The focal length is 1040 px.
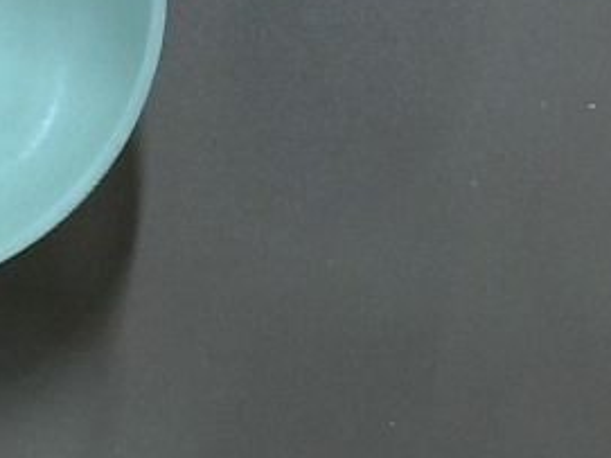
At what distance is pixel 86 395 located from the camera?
270mm

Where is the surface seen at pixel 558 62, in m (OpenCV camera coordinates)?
(0.068, -0.045, 0.288)

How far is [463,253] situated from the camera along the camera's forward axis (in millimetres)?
280

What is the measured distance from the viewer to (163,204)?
27.8 centimetres

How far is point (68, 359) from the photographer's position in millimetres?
271

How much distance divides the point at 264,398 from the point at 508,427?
0.063m

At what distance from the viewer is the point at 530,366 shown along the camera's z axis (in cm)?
27.7

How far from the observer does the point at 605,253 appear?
282 millimetres

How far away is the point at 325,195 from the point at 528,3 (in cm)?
7.7

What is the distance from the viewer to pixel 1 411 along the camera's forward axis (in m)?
0.268

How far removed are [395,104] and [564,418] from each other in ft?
0.306

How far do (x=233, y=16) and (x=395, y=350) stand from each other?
101 mm

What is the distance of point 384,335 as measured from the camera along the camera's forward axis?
276mm

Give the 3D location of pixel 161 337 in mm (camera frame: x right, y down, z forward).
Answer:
(-38, 29, 273)

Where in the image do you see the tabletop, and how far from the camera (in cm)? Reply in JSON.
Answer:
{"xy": [528, 359], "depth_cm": 27.7}
